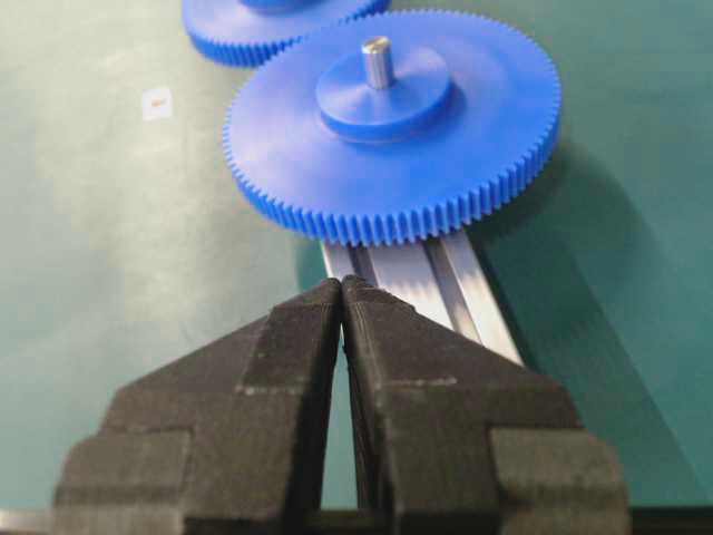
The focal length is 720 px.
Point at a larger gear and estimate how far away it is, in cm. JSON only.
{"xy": [342, 161], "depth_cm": 30.3}
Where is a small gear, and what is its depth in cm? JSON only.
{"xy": [234, 32], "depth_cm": 38.9}
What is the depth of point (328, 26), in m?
0.377
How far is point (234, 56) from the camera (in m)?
0.386
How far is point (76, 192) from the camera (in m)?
0.411
